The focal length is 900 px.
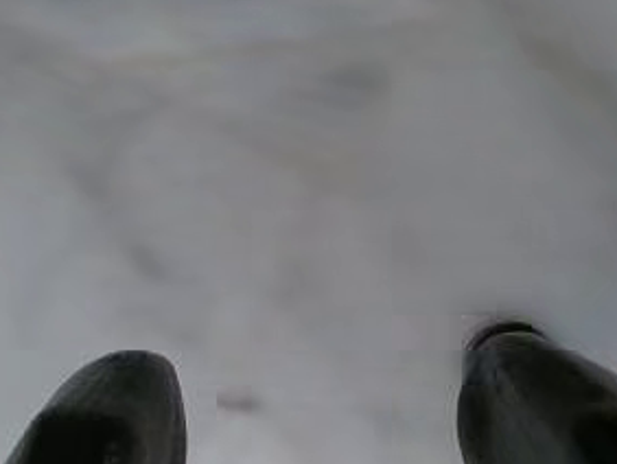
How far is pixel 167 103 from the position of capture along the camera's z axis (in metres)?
0.784

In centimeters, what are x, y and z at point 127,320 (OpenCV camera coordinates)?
(-15.4, 7.5, 74.4)

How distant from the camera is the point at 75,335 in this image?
0.754 meters

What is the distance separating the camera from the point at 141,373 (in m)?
0.093

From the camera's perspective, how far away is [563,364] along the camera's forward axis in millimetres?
88

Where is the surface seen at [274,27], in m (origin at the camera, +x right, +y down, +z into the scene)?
(-0.031, -0.176, 0.787)

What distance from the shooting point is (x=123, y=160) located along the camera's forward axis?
78.0 cm

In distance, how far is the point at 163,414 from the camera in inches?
3.37

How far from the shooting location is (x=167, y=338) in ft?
2.383

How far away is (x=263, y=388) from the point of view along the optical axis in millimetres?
680

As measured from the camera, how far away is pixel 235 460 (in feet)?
2.203

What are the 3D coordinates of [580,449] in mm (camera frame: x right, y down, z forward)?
(21, 17, 70)
